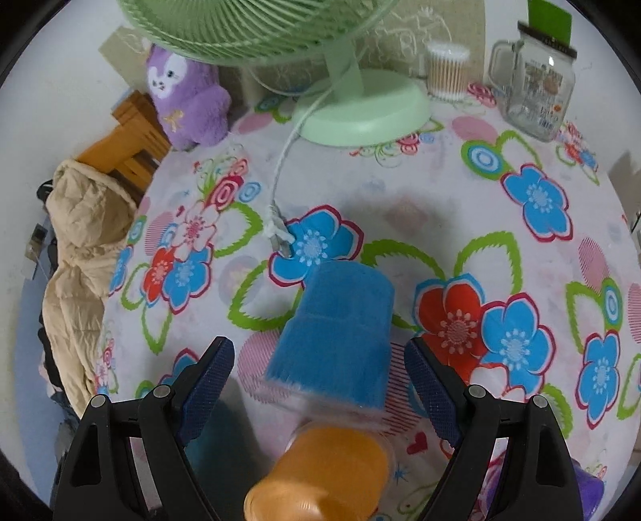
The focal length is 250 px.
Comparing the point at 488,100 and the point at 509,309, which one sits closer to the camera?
the point at 509,309

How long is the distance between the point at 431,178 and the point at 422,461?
0.22 m

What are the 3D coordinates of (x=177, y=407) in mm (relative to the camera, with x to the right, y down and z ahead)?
(-46, 43, 62)

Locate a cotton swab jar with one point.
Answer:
[447, 70]

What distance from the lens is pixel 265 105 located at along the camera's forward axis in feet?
1.05

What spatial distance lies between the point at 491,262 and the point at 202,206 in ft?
0.98

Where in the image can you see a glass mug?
(533, 88)

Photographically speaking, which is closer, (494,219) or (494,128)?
(494,219)

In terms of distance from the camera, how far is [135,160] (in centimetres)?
41.8

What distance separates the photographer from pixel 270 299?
0.19m

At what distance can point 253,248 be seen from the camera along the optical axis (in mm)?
216

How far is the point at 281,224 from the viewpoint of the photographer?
0.681 ft

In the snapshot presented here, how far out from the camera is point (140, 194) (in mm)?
591

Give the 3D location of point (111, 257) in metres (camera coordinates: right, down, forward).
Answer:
(-0.529, -0.041, 0.465)

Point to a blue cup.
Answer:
[341,333]

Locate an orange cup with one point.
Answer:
(325, 473)

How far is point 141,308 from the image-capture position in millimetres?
237

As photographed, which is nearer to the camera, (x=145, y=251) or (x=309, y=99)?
(x=309, y=99)

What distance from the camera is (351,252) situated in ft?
0.61

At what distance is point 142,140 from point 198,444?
53.0cm

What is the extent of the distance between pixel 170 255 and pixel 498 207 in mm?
341
